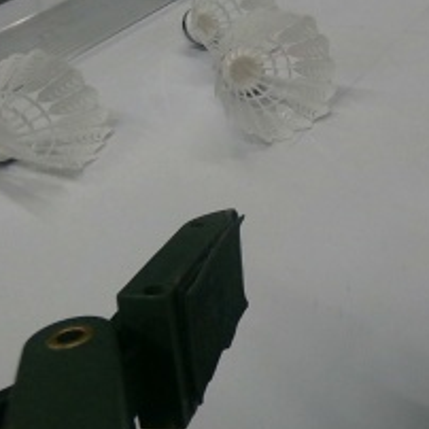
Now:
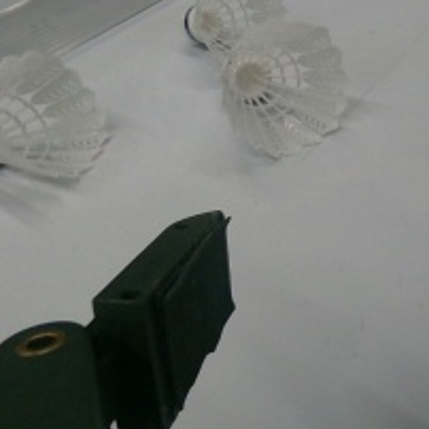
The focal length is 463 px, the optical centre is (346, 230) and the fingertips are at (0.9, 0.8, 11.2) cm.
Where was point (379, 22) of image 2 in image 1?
[369, 18]
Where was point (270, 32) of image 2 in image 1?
[261, 25]
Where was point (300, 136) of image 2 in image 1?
[292, 123]
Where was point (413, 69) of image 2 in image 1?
[401, 58]
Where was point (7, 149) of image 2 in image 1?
[15, 144]
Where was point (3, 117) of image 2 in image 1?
[11, 115]
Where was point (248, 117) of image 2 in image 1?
[242, 107]
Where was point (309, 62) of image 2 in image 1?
[298, 52]
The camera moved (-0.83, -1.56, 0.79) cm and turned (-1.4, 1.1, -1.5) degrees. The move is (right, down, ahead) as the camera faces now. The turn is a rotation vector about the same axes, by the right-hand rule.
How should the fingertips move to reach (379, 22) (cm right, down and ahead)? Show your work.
Match in image 1: (369, 18)
Lens distortion: small
With the camera's turn undone = (369, 18) rotated by (1.4, -1.1, 1.5) degrees = (366, 5)
Disparity in y = 5 - 22 = -17 px
Pixels from centre = 5 - 230 = -225 px
Depth = (focal length × move down - pixels from centre × move ahead) / disparity = (463 × (-1.56) - (-225) × 0.79) / (-17) = (-722.28 - (-177.75)) / (-17) = -544.53 / (-17) = 32.0 cm
Right of the camera = (x - centre x) × depth / focal length = (379 - 346) × 32.0 / 463 = 2.3 cm
Down from the camera = (y - centre y) × depth / focal length = (22 - 230) × 32.0 / 463 = -14.4 cm
Offset = (right, down, depth) - fingertips = (2.3, -14.4, 32.0) - (0.9, 0.8, 11.2) = (1.4, -15.2, 20.8) cm
Between the fingers? no
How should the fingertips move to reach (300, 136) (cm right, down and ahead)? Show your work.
Match in image 1: (292, 123)
Lens distortion: small
With the camera's turn undone = (292, 123) rotated by (1.4, -1.1, 1.5) degrees = (286, 109)
Disparity in y = 109 - 136 = -27 px
Pixels from centre = 109 - 230 = -121 px
Depth = (focal length × move down - pixels from centre × move ahead) / disparity = (463 × (-1.56) - (-121) × 0.79) / (-27) = (-722.28 - (-95.59)) / (-27) = -626.69 / (-27) = 23.2 cm
Right of the camera = (x - centre x) × depth / focal length = (300 - 346) × 23.2 / 463 = -2.3 cm
Down from the camera = (y - centre y) × depth / focal length = (136 - 230) × 23.2 / 463 = -4.7 cm
Offset = (right, down, depth) - fingertips = (-2.3, -4.7, 23.2) - (0.9, 0.8, 11.2) = (-3.2, -5.5, 12.0) cm
Between the fingers? no
